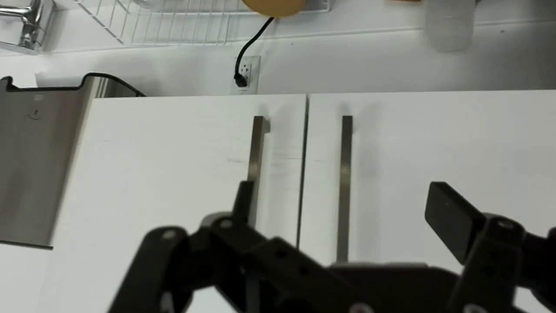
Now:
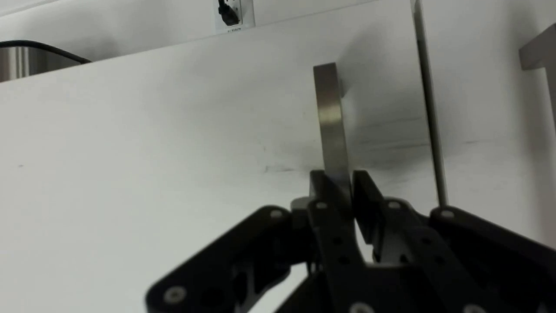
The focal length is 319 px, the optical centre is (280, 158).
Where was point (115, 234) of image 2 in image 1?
[147, 183]
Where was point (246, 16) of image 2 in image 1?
[252, 83]
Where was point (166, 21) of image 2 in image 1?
[198, 76]
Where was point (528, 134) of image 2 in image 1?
[339, 161]
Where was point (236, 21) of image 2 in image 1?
[245, 85]
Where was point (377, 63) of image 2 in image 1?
[287, 121]
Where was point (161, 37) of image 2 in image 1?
[192, 86]
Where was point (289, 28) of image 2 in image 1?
[253, 99]
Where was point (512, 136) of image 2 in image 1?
[333, 160]
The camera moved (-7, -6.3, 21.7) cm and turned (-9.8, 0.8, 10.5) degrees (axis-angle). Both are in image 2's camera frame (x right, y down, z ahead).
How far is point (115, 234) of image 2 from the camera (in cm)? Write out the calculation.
In image 1: (147, 183)
Lens distortion: small
With the camera's turn undone = (147, 183) rotated by (9.8, -0.8, -10.5) degrees = (144, 153)
Parallax in y = 153 - 234 = -81 px
Pixels from centre = 153 - 158 = -5 px
Depth = (focal length × move down - pixels from centre × move ahead) / parallax = (319 × (-6.3) - (-5) × 21.7) / (-81) = (-2009.7 - (-108.5)) / (-81) = -1901.2 / (-81) = 23.5 cm
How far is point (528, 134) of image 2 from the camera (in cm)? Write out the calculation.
In image 1: (339, 161)
Lens distortion: small
With the camera's turn undone = (339, 161) rotated by (9.8, -0.8, -10.5) degrees = (330, 96)
Parallax in x = 330 - 528 = -198 px
Pixels from centre = 330 - 280 = 50 px
Depth = (focal length × move right - pixels from centre × move ahead) / parallax = (319 × (-7) - 50 × 21.7) / (-198) = (-2233 - 1085) / (-198) = -3318 / (-198) = 16.8 cm
